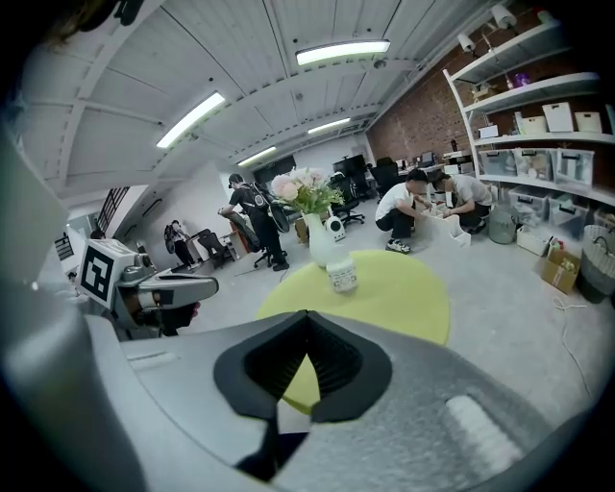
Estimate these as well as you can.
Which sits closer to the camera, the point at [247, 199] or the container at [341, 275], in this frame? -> container at [341, 275]
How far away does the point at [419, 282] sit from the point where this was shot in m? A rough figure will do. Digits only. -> 0.3
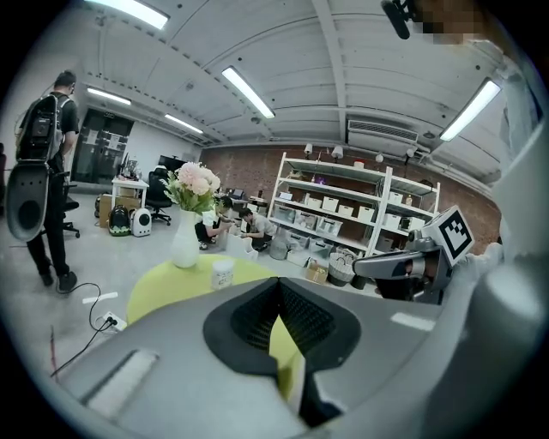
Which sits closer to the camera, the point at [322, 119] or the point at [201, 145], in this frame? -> point at [322, 119]
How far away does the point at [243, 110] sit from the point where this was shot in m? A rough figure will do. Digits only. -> 2.3
